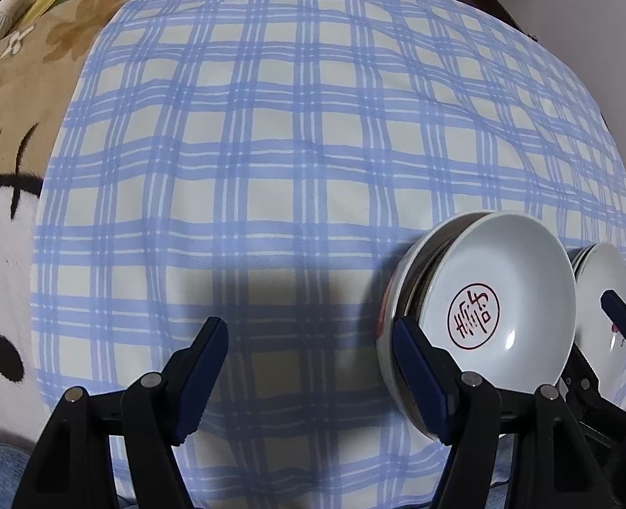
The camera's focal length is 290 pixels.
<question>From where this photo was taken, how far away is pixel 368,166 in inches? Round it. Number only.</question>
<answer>7</answer>
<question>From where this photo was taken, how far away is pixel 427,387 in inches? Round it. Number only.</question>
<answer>3</answer>
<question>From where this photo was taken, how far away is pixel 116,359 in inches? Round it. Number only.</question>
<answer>6</answer>
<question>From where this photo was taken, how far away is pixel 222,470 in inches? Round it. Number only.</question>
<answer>6</answer>
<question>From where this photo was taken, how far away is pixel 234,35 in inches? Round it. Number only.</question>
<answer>8</answer>
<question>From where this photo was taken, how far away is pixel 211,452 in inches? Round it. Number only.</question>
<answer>6</answer>
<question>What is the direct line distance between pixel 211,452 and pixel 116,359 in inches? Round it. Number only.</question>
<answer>3</answer>
